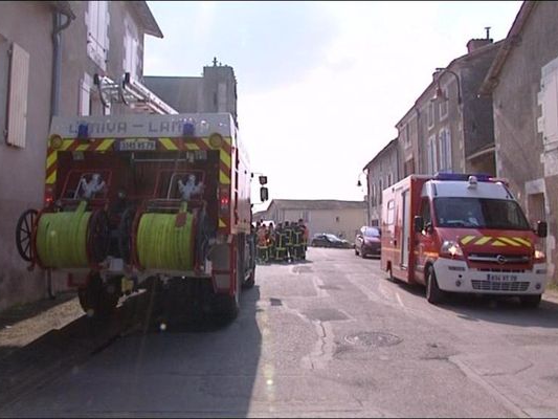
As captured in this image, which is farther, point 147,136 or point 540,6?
point 540,6

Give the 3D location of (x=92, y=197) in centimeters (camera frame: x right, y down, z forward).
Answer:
(-251, -16, 802)

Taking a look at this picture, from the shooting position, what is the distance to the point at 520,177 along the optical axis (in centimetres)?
1752

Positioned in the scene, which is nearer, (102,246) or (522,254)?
(102,246)

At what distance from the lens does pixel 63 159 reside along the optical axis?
8.18m

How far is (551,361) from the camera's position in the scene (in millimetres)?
6904

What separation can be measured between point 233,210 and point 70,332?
278cm

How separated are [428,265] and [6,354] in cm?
814

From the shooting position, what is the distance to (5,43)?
9438mm

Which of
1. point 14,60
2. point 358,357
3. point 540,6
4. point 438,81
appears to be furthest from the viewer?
point 438,81

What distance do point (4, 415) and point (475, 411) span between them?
3820mm

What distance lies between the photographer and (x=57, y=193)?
806cm

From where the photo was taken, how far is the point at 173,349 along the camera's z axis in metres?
7.26

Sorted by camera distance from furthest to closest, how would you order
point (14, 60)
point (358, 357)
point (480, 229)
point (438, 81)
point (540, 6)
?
point (438, 81) > point (540, 6) > point (480, 229) > point (14, 60) > point (358, 357)

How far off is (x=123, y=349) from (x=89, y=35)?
322 inches

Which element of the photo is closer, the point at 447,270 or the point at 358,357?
the point at 358,357

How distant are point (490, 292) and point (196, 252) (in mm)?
6507

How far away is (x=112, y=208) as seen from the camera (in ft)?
26.0

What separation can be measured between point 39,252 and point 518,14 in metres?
15.3

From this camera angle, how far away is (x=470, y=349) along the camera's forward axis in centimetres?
744

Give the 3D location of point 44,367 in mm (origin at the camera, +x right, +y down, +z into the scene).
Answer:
(-2478, 1665, 6287)

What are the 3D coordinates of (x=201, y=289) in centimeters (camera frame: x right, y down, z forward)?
(-116, 120, 898)

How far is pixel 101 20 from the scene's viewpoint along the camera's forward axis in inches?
508
